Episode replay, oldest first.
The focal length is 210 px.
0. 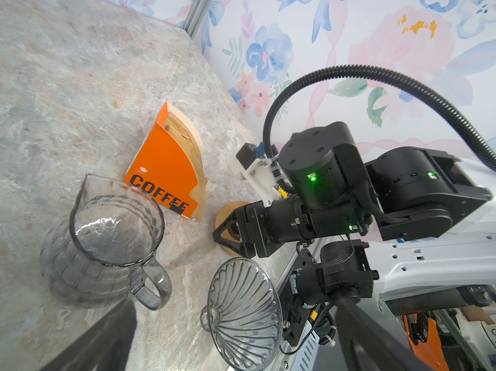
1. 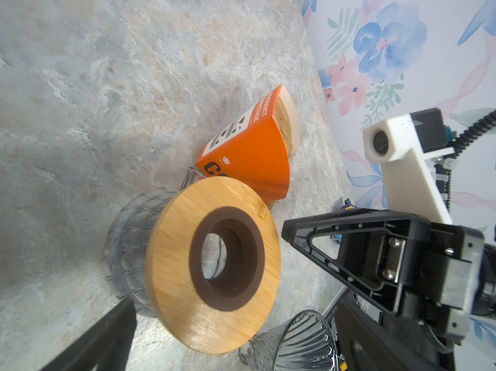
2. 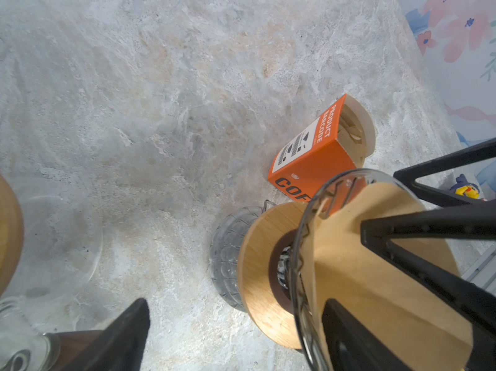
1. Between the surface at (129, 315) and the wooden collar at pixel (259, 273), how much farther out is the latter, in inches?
2.8 inches
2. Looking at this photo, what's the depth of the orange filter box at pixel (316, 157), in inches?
8.1 inches
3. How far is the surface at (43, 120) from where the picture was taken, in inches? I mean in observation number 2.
8.3 inches
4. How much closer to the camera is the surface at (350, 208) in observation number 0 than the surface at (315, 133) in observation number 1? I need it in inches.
10.3 inches
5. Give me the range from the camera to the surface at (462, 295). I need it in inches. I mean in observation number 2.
3.9 inches
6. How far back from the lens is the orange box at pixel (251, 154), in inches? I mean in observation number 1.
8.3 inches
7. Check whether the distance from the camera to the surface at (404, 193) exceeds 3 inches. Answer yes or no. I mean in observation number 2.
yes
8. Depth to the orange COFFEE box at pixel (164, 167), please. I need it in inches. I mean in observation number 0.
10.9 inches
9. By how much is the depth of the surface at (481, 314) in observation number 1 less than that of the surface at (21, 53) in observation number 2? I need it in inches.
1.9 inches
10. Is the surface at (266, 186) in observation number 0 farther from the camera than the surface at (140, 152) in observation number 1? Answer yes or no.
yes
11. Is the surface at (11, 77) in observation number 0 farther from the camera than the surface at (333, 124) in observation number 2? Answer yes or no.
yes
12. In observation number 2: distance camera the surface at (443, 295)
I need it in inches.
4.1 inches
